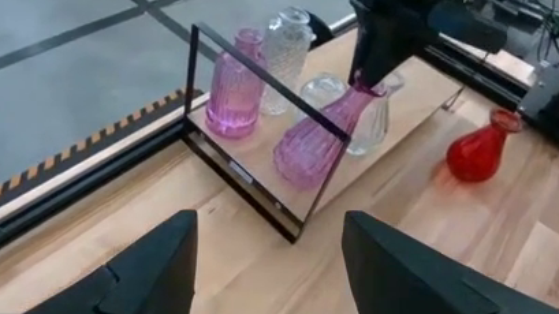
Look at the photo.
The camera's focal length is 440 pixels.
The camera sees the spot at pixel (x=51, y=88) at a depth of 6 ft.
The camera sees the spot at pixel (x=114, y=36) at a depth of 7 ft.
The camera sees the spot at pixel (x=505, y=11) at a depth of 9 ft.
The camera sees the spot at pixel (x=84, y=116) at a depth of 5 ft.
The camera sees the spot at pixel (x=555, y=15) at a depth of 9 ft.
